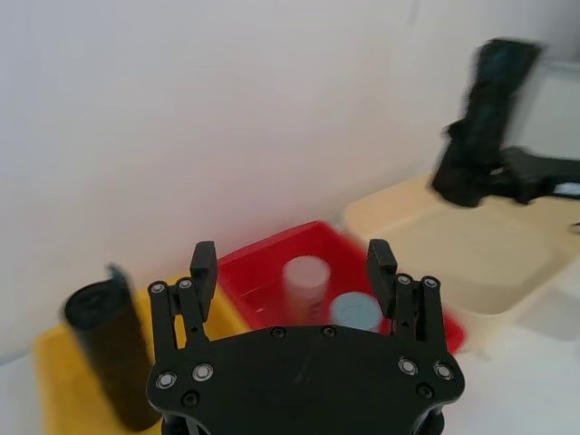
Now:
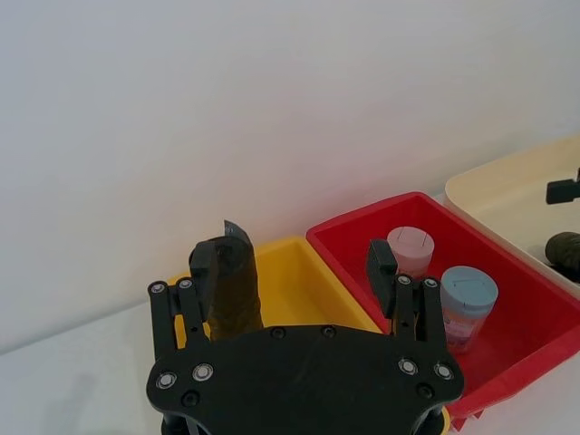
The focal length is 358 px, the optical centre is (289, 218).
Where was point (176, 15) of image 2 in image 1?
out of view
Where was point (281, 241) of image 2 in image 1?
hidden
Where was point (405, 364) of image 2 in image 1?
on the gripper
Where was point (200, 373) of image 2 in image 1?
on the gripper
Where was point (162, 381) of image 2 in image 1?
on the gripper
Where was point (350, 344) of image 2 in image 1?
on the gripper
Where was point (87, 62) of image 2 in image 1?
out of view
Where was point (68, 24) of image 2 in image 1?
out of view
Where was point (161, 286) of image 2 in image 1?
on the gripper
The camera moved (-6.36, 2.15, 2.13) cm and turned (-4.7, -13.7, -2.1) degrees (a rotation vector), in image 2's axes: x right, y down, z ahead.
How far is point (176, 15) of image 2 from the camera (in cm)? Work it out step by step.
Same point in image 1: out of view, so can't triangulate
Estimated depth ≈ 31.0 cm
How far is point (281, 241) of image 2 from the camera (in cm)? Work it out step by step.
Same point in image 1: hidden, so can't triangulate
Estimated depth ≈ 43.3 cm
